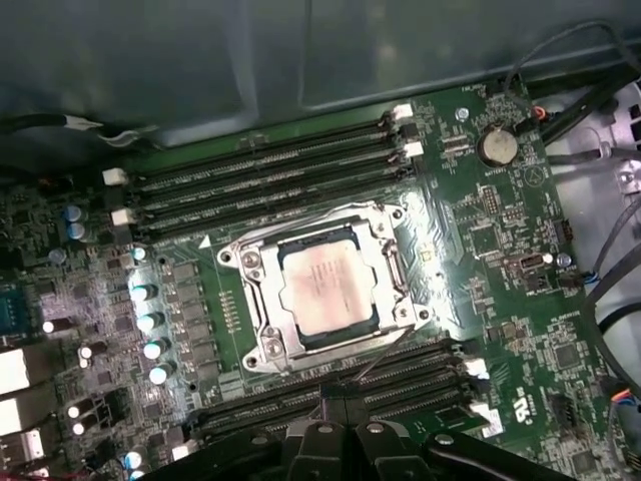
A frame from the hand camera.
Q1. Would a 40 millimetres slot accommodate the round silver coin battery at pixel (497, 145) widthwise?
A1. Yep

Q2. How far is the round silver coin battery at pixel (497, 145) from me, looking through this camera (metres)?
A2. 0.219

